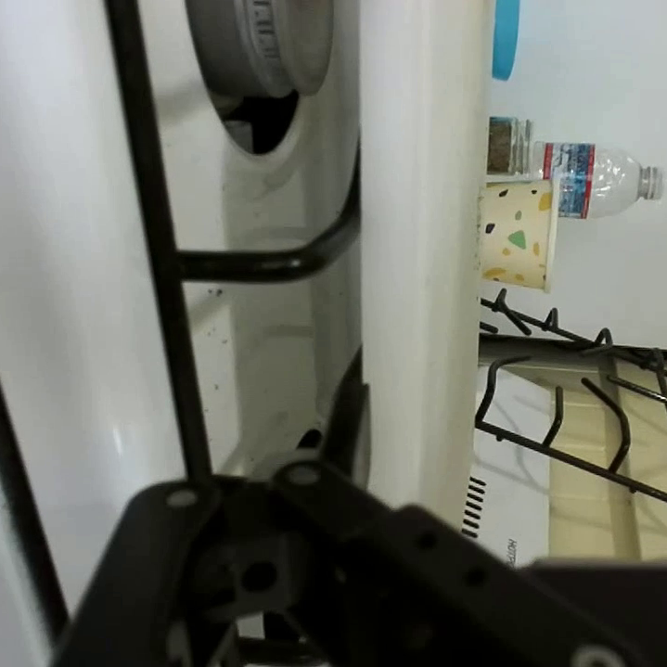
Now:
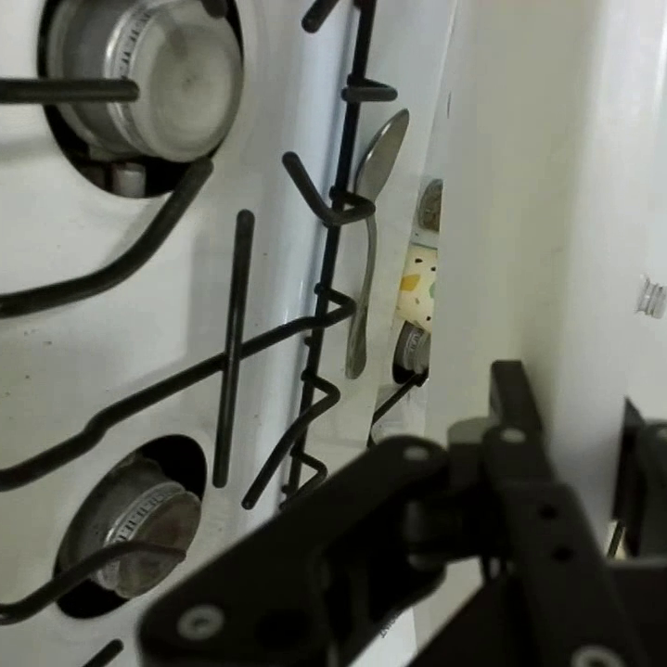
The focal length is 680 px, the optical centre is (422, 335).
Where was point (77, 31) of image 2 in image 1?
out of view
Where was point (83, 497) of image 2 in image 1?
hidden
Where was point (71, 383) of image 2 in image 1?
[245, 387]
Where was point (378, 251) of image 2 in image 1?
hidden
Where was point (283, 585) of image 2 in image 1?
on the gripper
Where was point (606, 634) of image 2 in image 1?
on the gripper
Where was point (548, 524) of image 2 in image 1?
on the gripper
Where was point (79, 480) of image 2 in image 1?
hidden
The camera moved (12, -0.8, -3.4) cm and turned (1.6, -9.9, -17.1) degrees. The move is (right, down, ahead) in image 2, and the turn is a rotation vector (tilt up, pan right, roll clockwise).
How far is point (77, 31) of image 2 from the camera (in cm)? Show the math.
Same point in image 1: out of view, so can't triangulate
Depth by eye ~ 23.0 cm
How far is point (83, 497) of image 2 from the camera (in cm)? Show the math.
Same point in image 1: hidden, so can't triangulate
Depth by eye ~ 31.0 cm
